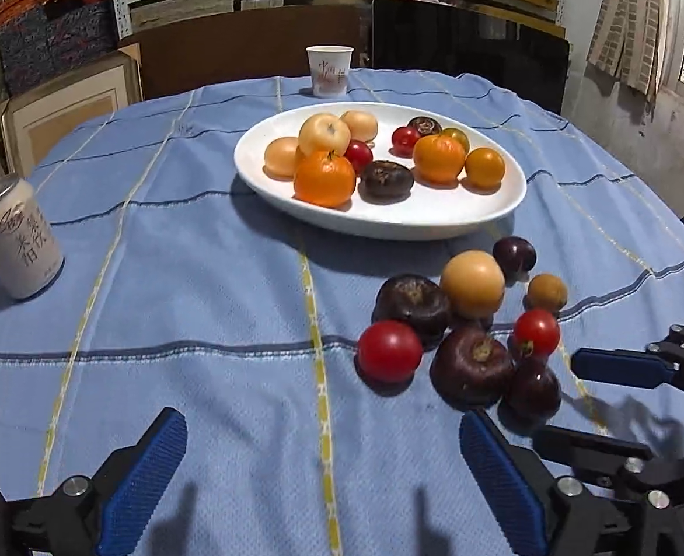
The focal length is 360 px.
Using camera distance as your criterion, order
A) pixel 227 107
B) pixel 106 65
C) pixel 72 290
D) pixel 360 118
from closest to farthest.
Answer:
pixel 72 290 → pixel 360 118 → pixel 227 107 → pixel 106 65

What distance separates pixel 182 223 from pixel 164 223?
18 millimetres

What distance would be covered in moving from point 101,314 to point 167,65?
4.161ft

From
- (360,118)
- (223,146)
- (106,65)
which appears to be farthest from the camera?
(106,65)

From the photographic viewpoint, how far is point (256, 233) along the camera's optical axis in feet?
0.85

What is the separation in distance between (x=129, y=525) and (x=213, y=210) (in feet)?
0.84

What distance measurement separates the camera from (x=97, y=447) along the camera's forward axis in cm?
13.7

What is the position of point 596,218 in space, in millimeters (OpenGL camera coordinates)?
(279, 73, -318)

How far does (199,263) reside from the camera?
9.26 inches

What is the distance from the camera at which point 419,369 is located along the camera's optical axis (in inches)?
7.25

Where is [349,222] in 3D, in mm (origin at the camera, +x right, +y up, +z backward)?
(5, 34, -217)

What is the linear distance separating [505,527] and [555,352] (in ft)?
0.52

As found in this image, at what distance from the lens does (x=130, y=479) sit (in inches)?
2.59

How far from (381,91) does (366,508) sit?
0.61m

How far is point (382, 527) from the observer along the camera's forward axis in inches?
4.85

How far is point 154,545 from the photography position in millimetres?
107

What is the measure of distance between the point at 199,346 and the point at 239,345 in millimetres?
24

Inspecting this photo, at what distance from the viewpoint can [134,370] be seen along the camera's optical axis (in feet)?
0.57

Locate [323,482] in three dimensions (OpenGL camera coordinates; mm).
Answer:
(-7, -89, -139)

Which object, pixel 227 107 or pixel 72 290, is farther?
pixel 227 107

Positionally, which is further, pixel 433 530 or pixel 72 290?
pixel 72 290

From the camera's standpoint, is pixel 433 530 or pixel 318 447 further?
pixel 318 447

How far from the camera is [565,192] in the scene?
1.155 ft
